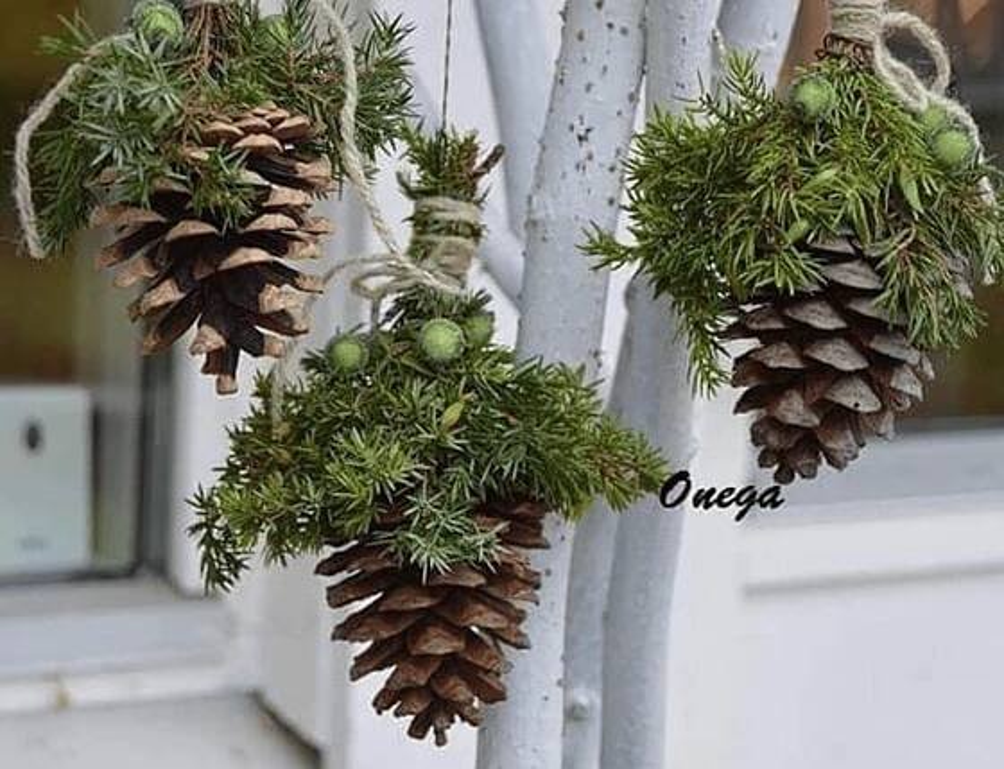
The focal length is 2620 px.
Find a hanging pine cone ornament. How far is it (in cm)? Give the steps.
Position in the image: (422, 472)
Edge pixels: (411, 735), (470, 138)
Size in the image = sqrt((470 - 411)^2 + (735 - 138)^2) = 600 px
Real size: about 16.1 cm
Distance from the camera = focal length * real size / size in the image = 2620 * 16.1 / 600 = 70.3 cm
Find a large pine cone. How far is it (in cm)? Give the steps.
Position in the image: (221, 253)
Edge pixels: (164, 350), (300, 117)
Size in the image = sqrt((300 - 164)^2 + (350 - 117)^2) = 270 px
Real size: about 6.8 cm
Distance from the camera = focal length * real size / size in the image = 2620 * 6.8 / 270 = 66.0 cm
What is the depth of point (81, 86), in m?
0.68
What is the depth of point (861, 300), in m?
0.68
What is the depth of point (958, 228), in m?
0.69
